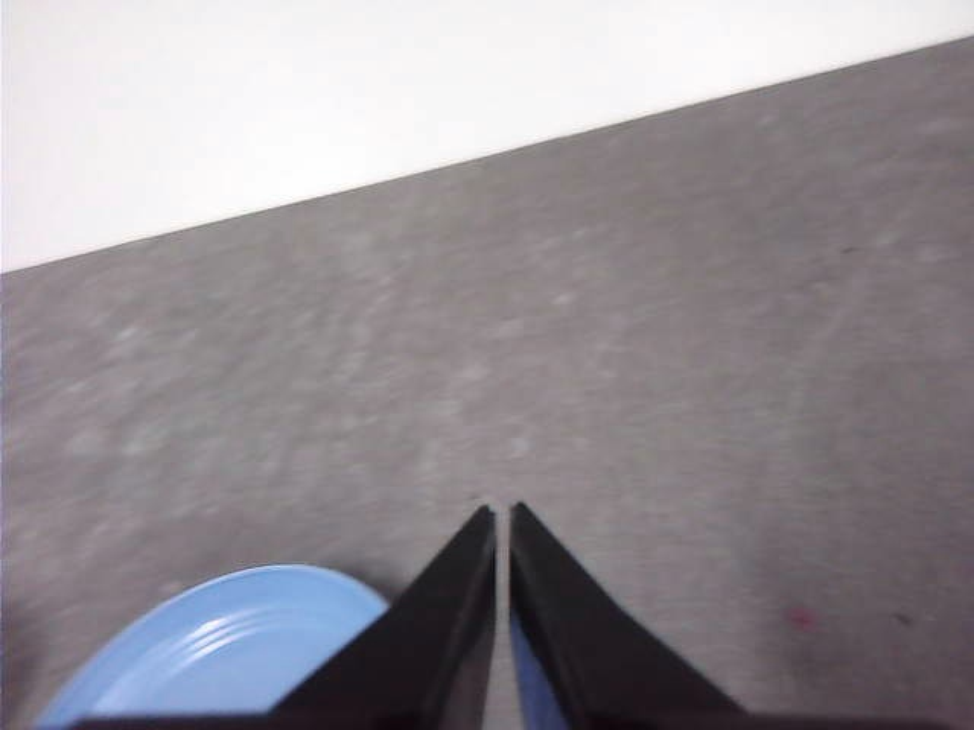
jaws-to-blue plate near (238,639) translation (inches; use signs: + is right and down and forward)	[-5.1, 7.0, 6.4]
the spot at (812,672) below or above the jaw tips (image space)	below
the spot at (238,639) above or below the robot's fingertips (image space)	below
